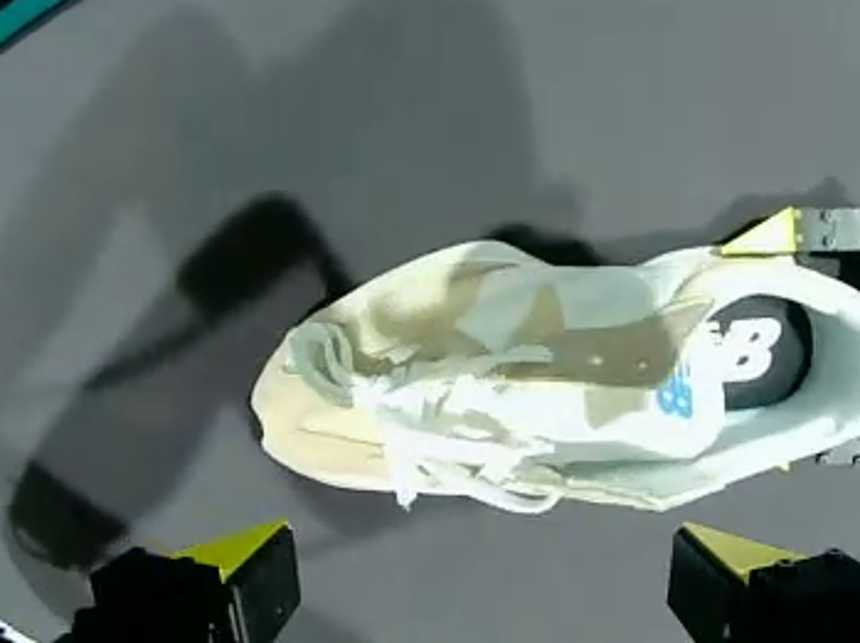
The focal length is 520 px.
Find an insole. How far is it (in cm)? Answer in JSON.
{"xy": [762, 333], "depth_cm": 22.1}
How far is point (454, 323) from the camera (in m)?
0.20
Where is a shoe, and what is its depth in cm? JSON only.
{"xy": [489, 373], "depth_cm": 17.9}
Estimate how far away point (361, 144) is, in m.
0.25
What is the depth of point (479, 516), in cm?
28.9
